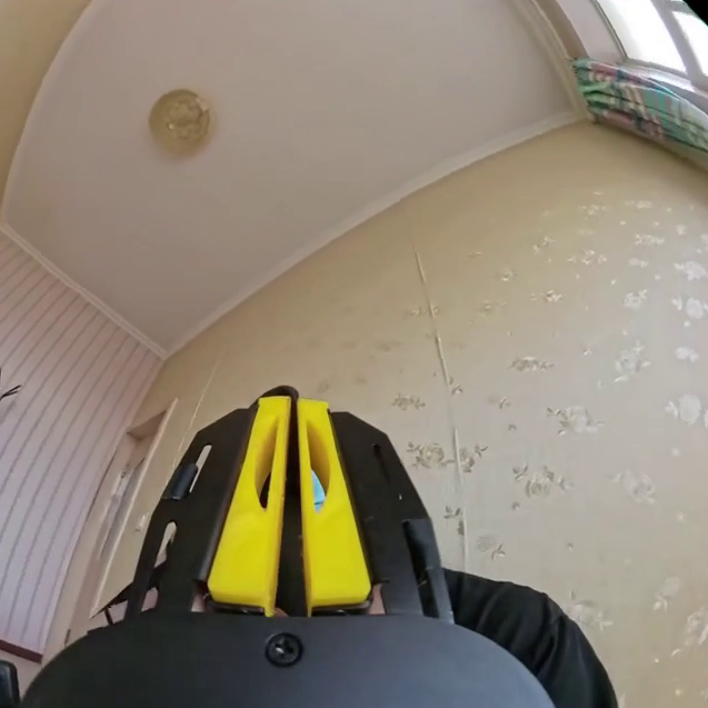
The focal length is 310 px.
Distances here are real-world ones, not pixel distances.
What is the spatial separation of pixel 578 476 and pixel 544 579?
0.568 ft

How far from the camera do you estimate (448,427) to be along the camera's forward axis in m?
0.64

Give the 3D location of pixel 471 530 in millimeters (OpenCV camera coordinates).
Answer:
(215, 292, 473)

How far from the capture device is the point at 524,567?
386 millimetres

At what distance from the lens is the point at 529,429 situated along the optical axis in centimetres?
53.7

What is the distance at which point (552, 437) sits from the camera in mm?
500

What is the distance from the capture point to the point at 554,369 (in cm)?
57.8

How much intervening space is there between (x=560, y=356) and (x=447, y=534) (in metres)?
0.41

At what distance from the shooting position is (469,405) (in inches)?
25.42

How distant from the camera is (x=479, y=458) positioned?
0.56m

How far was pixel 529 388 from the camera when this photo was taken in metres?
0.59

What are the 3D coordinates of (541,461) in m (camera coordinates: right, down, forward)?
(0.336, 0.172, 0.484)

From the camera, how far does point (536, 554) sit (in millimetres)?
389

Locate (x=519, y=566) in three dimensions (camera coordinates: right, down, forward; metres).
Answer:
(0.277, 0.314, 0.390)
